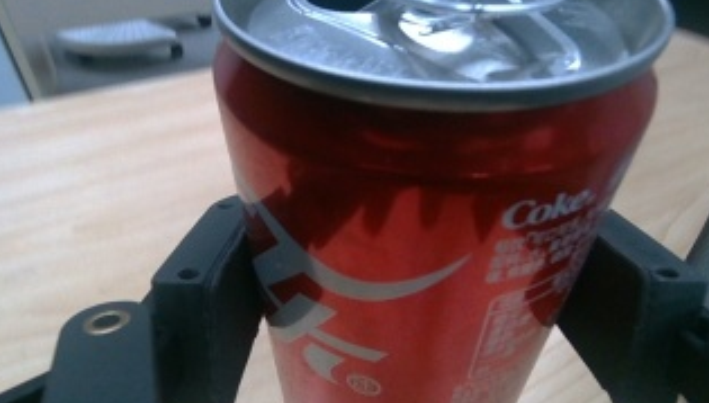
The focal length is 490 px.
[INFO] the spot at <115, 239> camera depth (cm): 27.9
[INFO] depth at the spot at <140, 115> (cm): 39.1
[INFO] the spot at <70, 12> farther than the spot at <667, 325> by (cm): 121.9
